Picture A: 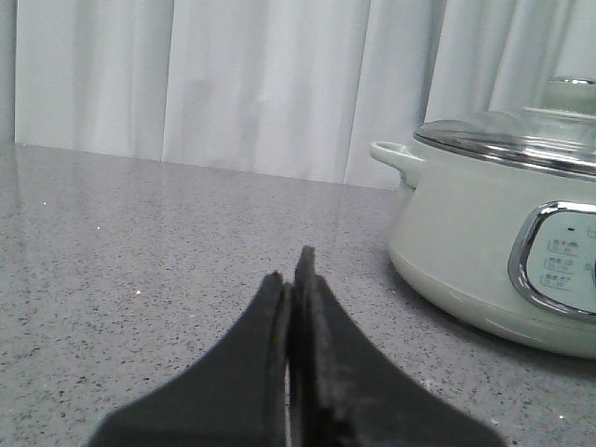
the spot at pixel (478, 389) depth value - 28 cm
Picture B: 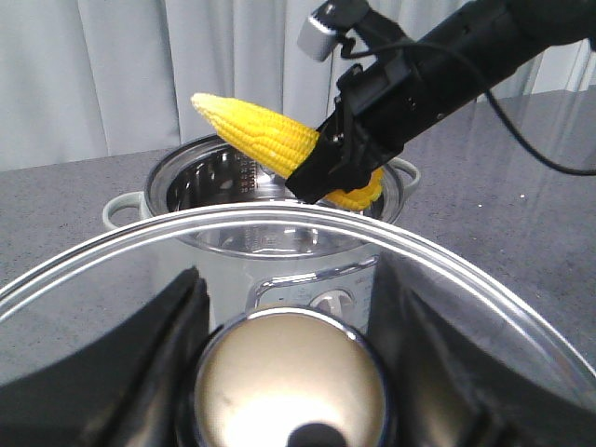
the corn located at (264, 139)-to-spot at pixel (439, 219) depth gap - 24 cm
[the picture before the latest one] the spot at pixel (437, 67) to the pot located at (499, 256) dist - 49 cm
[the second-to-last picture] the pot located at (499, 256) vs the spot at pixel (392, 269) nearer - the pot located at (499, 256)
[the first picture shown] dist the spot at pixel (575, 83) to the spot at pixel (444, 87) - 39 cm
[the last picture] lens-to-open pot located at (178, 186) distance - 44 cm
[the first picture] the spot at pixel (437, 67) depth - 72 cm
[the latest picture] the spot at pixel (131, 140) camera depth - 74 cm
